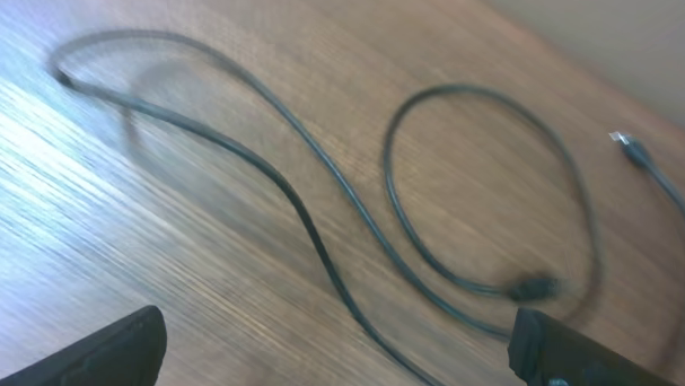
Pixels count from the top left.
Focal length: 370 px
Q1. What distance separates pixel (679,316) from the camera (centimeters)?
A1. 20.7 cm

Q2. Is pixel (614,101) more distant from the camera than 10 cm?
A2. yes

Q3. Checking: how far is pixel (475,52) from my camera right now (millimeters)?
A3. 250 mm

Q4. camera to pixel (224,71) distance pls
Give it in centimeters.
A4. 19.1 cm

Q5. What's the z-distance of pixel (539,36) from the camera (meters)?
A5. 0.270 m

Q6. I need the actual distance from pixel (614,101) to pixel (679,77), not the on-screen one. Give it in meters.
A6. 0.037 m

